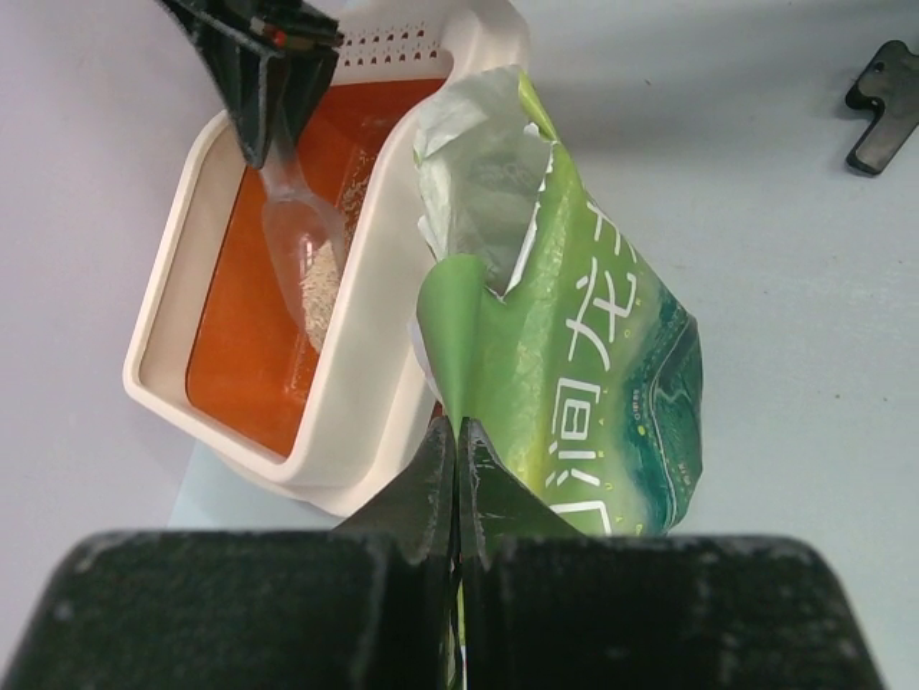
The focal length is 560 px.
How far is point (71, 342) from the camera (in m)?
0.539
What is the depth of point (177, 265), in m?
0.472
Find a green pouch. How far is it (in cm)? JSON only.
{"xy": [556, 341], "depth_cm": 19.8}
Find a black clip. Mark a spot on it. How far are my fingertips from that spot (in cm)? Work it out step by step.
Where the fingertips would meet: pixel (457, 416), depth ≈ 14.9 cm
Black clip: pixel (885, 89), depth ≈ 33.4 cm
Forward = object depth - fingertip depth = 33.4 - 14.9 = 18.5 cm
Right of the fingertips ≈ 25.5 cm
Down from the fingertips ≈ -17.4 cm
Straight-line distance = √(forward² + right² + down²) = √(18.5² + 25.5² + (-17.4)²) = 36.0 cm
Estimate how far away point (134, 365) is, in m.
0.458
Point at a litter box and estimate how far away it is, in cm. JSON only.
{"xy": [320, 430], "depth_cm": 33.9}
